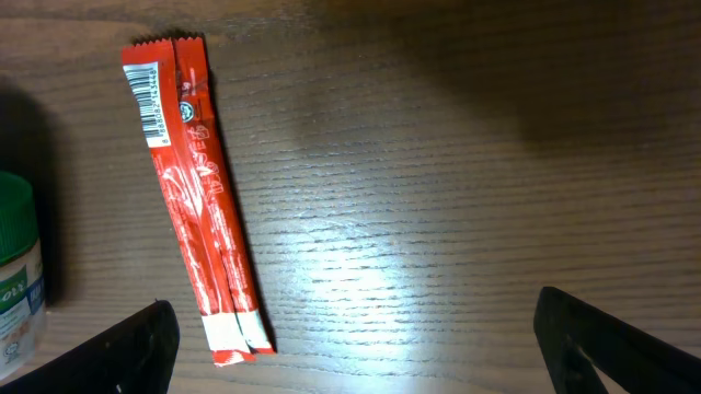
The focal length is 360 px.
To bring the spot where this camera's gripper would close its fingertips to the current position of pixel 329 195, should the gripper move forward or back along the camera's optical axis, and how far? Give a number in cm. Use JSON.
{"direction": "forward", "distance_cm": 5.9}

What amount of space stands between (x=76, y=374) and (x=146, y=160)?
11.5 cm

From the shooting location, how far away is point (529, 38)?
0.126 metres

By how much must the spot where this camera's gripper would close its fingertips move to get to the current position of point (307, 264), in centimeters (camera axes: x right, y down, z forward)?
(-1.8, -0.3, 7.1)

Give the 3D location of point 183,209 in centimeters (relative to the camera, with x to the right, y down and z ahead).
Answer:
(-7.1, 0.6, 15.4)

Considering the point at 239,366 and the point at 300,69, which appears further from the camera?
the point at 239,366

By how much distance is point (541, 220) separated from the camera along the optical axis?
0.480ft

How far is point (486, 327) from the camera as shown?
6.52 inches

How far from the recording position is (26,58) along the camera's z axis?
14.9 cm

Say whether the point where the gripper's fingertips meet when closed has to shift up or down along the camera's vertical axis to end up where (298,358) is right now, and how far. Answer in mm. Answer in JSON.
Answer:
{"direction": "down", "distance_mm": 50}

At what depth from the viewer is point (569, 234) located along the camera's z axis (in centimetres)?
14.7

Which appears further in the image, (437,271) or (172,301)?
(172,301)

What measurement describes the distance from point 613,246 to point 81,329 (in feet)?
0.882

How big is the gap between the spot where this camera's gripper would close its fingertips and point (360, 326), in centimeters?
8.4

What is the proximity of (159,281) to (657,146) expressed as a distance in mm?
226

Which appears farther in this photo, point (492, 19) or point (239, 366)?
point (239, 366)

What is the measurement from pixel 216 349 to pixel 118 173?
0.322 ft

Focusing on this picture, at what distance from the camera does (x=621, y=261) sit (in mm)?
148

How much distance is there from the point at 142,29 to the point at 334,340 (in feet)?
0.534

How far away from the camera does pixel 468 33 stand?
0.128m

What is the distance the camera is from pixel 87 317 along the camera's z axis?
19.3cm

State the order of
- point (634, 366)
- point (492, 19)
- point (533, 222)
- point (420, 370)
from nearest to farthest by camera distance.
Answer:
point (634, 366) → point (492, 19) → point (533, 222) → point (420, 370)

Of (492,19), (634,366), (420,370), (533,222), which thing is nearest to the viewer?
(634,366)

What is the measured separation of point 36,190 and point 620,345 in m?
0.229

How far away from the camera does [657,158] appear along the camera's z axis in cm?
13.3

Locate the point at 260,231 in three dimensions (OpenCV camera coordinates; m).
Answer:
(-0.040, 0.016, 0.163)

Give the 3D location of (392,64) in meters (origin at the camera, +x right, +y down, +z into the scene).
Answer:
(0.017, -0.050, 0.134)
